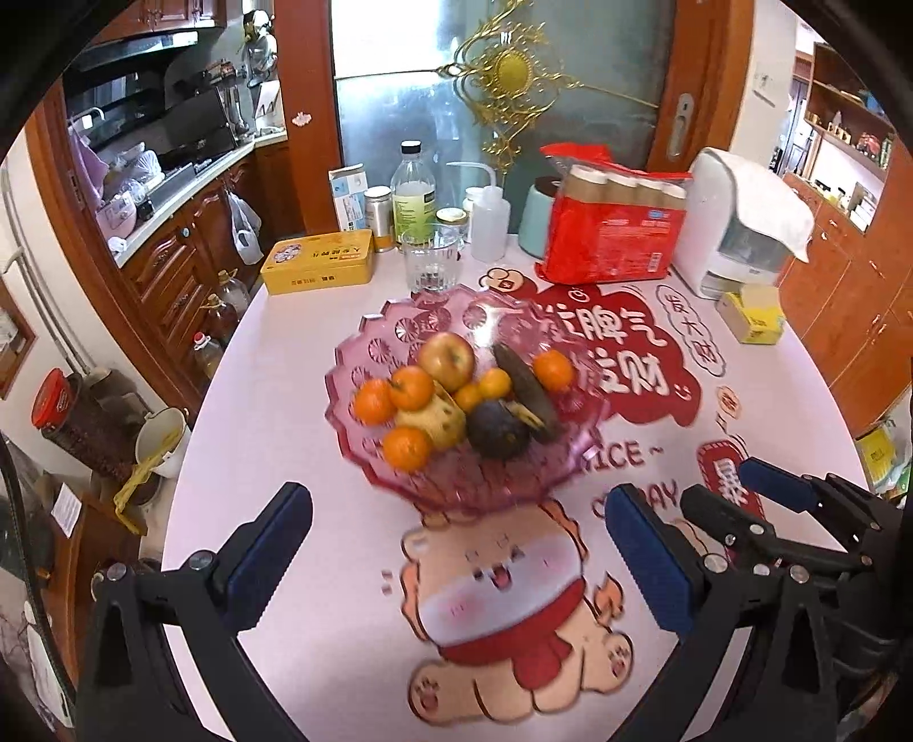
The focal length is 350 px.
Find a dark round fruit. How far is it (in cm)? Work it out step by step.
Location: (498, 428)
Edge pixels: (472, 409), (518, 455)
Size in the image = sqrt((518 - 472)^2 + (455 - 409)^2) = 65 px
True size ≈ 6.1 cm
Depth = focal length * true size / size in the image = 350 * 6.1 / 65 = 32.8 cm
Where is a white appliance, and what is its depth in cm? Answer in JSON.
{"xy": [736, 229], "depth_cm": 41.4}
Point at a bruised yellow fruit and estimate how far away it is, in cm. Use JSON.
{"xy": [440, 420], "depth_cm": 31.0}
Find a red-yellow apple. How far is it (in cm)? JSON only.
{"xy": [447, 353], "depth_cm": 35.9}
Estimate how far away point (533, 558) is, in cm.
29.3
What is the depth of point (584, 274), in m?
0.519
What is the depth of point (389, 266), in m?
0.559
